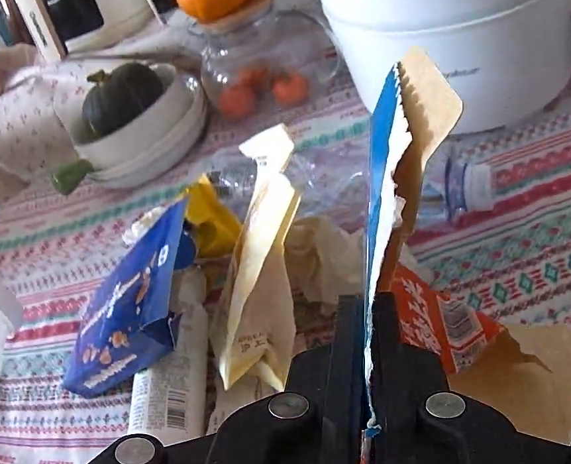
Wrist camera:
greater camera distance (point (x=263, y=24), point (x=540, y=199)): Point (x=263, y=24)
greater camera distance (point (x=215, y=0), point (x=57, y=50)): Point (x=57, y=50)
range to point (x=20, y=214): 58.6 cm
sensor-to-point (x=475, y=241) distance: 29.5 cm
point (x=199, y=370) depth estimate: 28.5 cm
